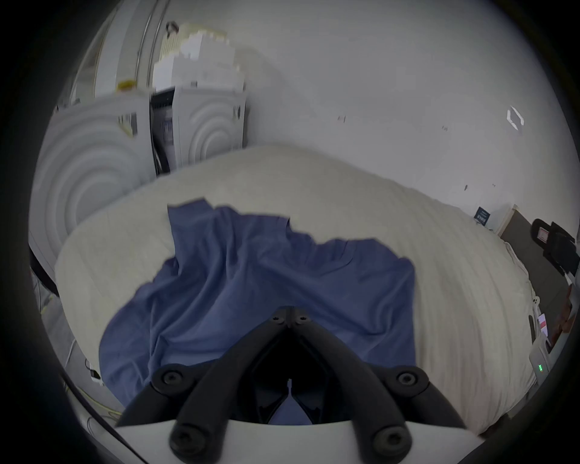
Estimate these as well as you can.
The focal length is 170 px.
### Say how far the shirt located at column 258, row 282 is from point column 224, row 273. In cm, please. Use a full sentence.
The vector from the shirt located at column 258, row 282 to point column 224, row 273 has a length of 5.0 cm.

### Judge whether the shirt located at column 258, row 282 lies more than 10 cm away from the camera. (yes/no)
yes

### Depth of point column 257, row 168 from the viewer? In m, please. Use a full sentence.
The distance from the camera to point column 257, row 168 is 0.556 m.

